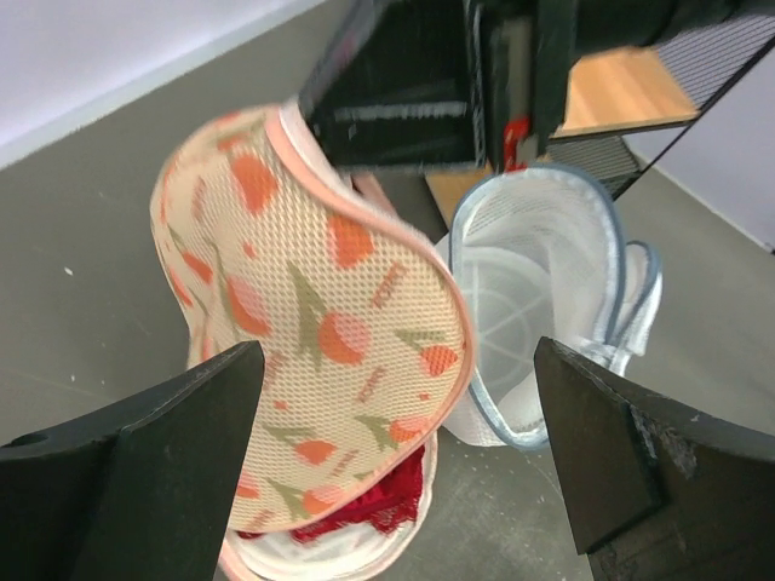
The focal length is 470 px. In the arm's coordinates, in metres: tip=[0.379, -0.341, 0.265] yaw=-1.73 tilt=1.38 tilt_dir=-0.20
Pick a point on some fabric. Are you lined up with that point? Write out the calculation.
Fabric: at (279, 257)
Going straight down, the gripper lands at: (364, 416)
Offset right in the picture ≈ -0.042 m
Offset up in the picture ≈ 0.043 m
Picture right, in the arm's axes = (cos(yaw), sin(yaw)) = (cos(-1.73), sin(-1.73)) = (-0.159, -0.987)
Picture up, in the arm's axes = (-sin(yaw), cos(yaw)) = (0.987, -0.159)
Move = offset right × picture right + offset up × picture up = -0.042 × (-0.159, -0.987) + 0.043 × (0.987, -0.159) = (0.049, 0.035) m
New position = tip + move = (0.379, -0.341) + (0.049, 0.035) = (0.428, -0.306) m
Distance to move = √(0.049² + 0.035²) = 0.060 m
Lined up (within 0.02 m)? 0.060 ≥ 0.02, so no
